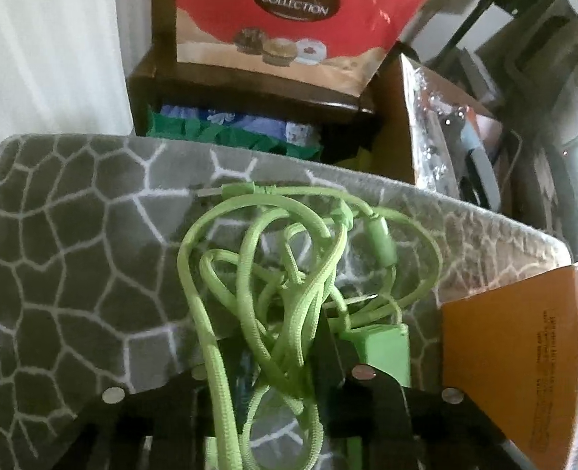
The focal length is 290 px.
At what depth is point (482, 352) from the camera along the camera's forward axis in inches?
4.87

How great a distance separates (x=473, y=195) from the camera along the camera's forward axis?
48.0cm

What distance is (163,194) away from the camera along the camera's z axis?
0.143 metres

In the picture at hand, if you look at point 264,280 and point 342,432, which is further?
point 264,280

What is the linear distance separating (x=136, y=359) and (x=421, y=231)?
0.177 m

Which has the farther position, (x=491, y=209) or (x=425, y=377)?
(x=491, y=209)

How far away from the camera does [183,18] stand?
0.323 metres

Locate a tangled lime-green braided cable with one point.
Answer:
[279,268]

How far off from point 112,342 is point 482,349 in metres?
0.188

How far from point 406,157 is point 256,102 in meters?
0.265

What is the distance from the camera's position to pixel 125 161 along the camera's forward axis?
143 millimetres

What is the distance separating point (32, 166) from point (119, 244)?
0.086 m

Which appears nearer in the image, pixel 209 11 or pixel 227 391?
pixel 227 391

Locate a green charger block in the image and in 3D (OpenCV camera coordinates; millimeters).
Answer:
(382, 350), at (40, 49, 115)

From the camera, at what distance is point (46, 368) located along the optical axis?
0.322 ft

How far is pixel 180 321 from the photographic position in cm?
12.7

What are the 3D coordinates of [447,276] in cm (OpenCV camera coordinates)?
(10.6, 2.7, 17.6)

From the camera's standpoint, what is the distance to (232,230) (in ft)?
0.483

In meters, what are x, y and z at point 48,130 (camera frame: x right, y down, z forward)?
(-0.263, -0.118, 0.230)
